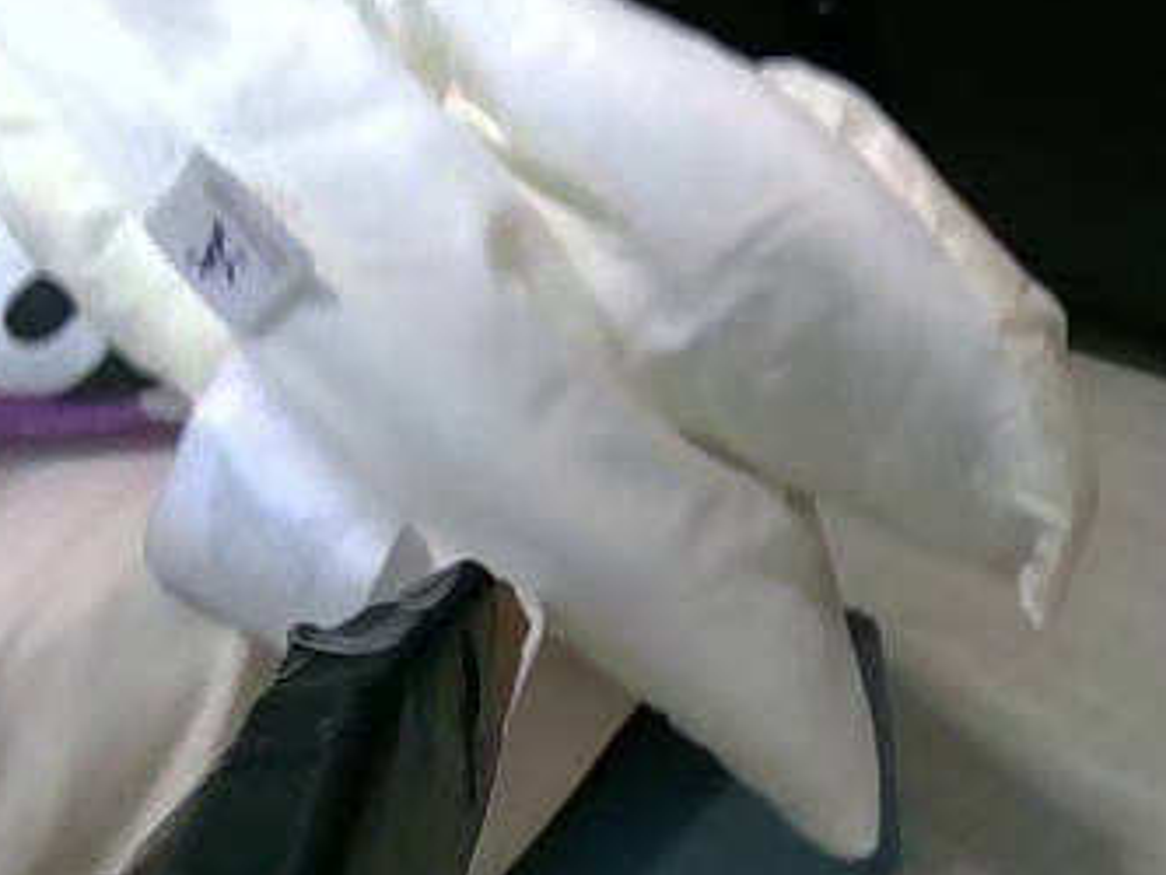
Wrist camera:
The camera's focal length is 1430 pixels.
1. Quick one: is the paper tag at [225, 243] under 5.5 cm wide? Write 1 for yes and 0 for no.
1
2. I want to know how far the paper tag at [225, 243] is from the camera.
About 14 in
